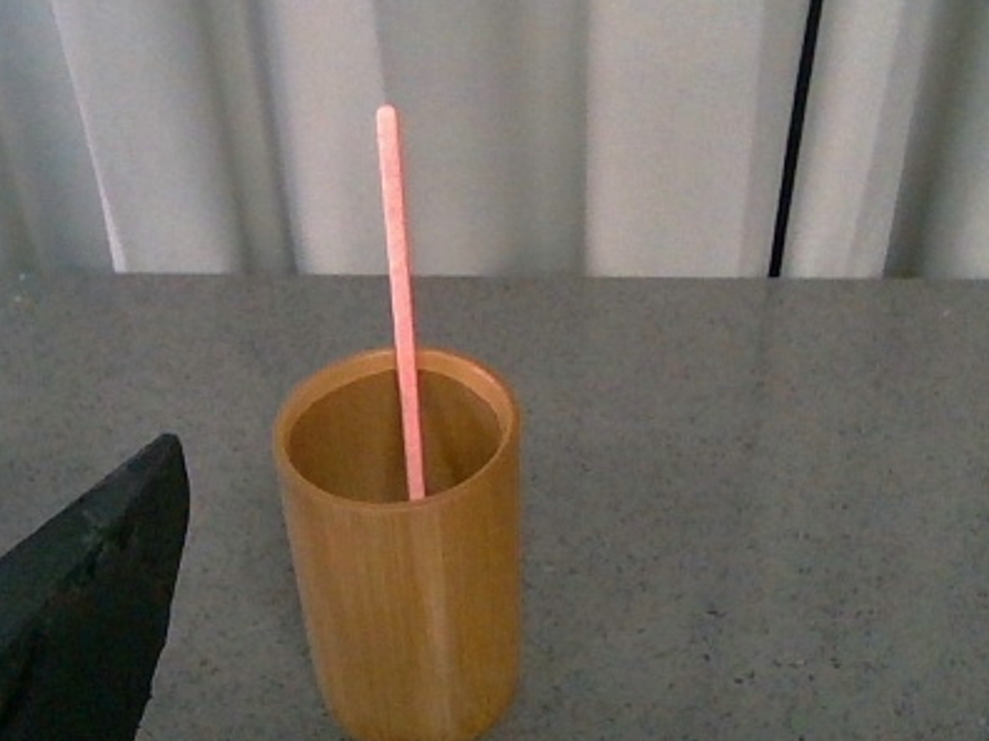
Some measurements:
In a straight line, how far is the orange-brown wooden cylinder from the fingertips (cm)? 23.2 centimetres
